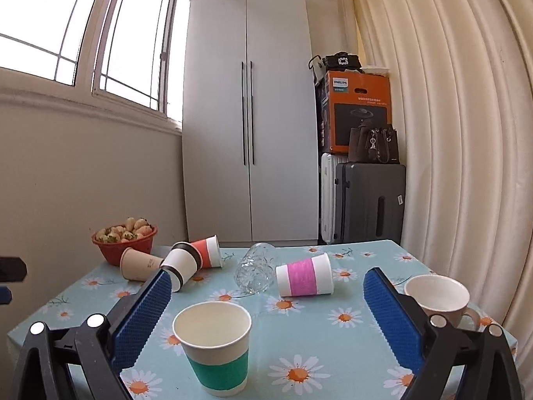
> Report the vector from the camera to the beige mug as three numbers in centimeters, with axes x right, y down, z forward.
(25.5, 13.6, 26.5)
